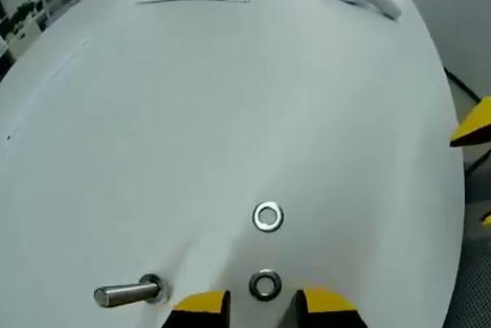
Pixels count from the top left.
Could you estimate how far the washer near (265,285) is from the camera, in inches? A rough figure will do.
5
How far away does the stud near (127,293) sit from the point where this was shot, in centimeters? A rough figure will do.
9
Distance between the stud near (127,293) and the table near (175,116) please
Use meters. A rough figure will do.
0.14
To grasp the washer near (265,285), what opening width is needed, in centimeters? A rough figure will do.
2
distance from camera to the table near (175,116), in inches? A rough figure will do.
6
